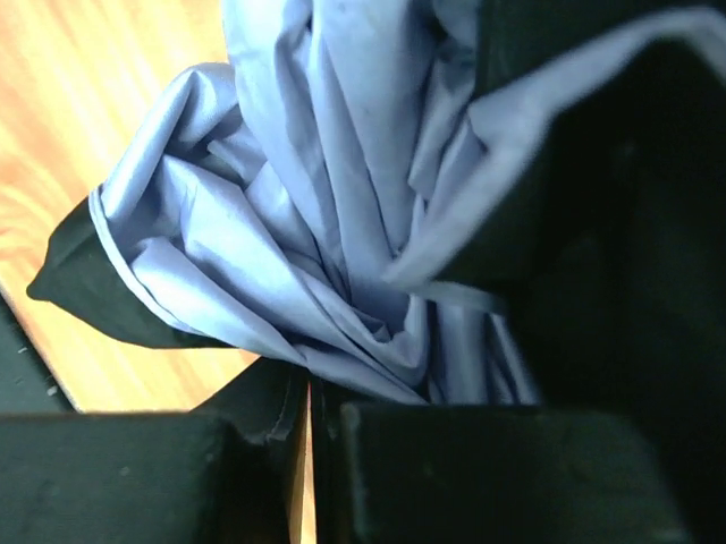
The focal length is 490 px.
Input: Checking: how far is the spot at (211, 98) from my camera right now? [centimetres] Answer in a sentence.
Output: The depth is 11.2 cm.
Input: Distance of the spot at (25, 287) from the lens? [centimetres] Answer in a sentence.
Output: It's roughly 14.7 cm from the lens.
Input: Who is nearer to the camera, the spot at (327, 248) or the spot at (656, 482)? Answer in a sentence.
Output: The closer one is the spot at (656, 482).
